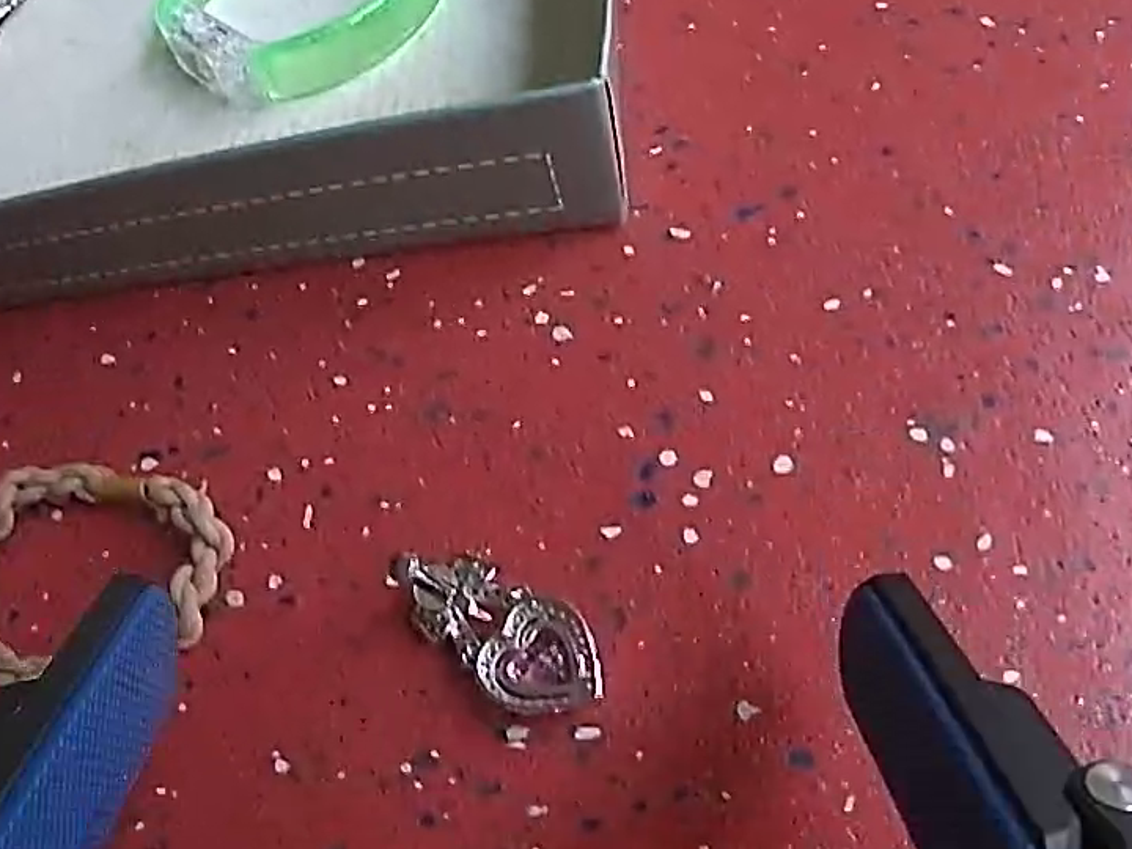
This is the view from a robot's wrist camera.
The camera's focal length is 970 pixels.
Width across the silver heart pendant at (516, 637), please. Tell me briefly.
The silver heart pendant at (516, 637): about 16 mm.
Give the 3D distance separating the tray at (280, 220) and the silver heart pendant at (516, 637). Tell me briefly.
Roughly 89 mm in a straight line.
